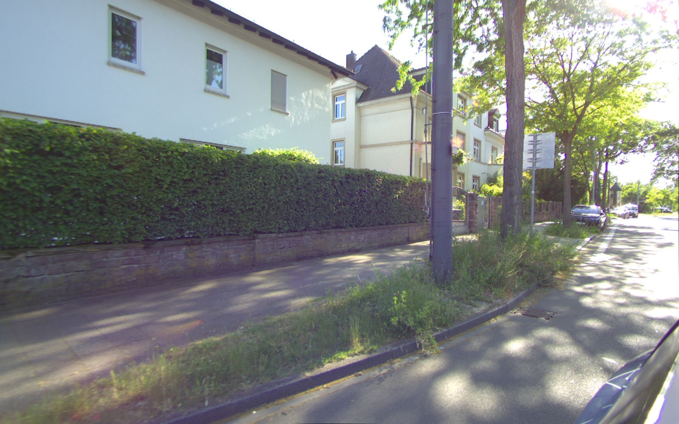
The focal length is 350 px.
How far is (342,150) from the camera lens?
27564 mm

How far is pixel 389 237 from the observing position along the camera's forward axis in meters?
10.6

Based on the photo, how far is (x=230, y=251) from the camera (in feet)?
20.9

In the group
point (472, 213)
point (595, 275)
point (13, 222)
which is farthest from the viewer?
point (472, 213)

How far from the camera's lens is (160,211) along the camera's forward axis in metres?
5.36

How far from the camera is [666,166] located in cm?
6441

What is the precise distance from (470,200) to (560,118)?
20.2 ft

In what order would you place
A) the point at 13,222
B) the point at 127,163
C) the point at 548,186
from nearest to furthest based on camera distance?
the point at 13,222 < the point at 127,163 < the point at 548,186

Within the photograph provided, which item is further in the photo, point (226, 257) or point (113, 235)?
point (226, 257)

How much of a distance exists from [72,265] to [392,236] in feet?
26.4

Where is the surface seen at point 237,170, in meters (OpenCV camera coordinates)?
(-1.76, -0.65, 6.38)

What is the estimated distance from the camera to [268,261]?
23.0 feet

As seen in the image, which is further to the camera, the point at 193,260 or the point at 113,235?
the point at 193,260

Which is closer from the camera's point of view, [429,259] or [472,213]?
[429,259]

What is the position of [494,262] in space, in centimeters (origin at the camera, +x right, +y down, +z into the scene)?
(297, 98, 653)

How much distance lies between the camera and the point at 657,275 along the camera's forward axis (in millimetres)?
7708

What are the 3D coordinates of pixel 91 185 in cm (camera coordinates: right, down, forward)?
(-318, -28, 459)

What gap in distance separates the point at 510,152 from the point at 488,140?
26623mm

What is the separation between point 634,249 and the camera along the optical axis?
1225 centimetres

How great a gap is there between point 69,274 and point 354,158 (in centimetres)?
2100

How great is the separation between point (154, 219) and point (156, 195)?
0.39 meters

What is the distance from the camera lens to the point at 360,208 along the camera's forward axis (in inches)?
366

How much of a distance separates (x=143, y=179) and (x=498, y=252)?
6.24 m
